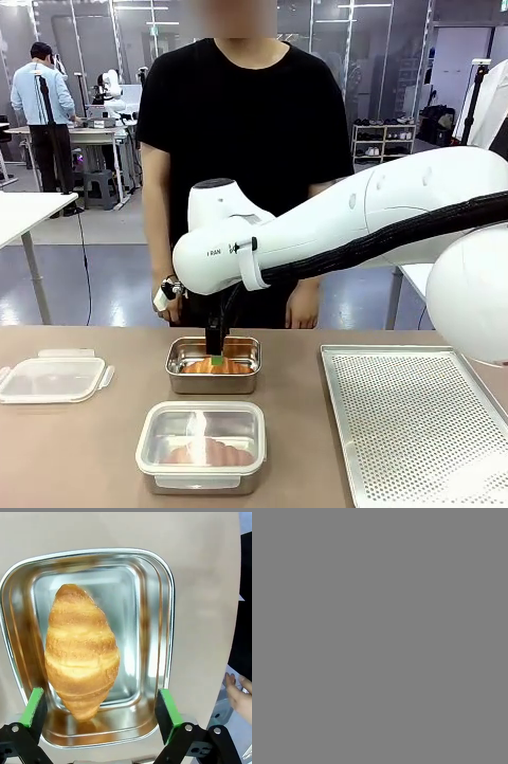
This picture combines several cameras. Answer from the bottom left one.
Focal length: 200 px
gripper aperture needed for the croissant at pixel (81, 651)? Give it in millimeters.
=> approximately 66 millimeters
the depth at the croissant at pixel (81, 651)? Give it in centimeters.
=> approximately 15.3 centimeters
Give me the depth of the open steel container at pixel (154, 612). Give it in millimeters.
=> approximately 161 millimeters
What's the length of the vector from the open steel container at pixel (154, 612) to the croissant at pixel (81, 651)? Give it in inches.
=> approximately 2.7 inches
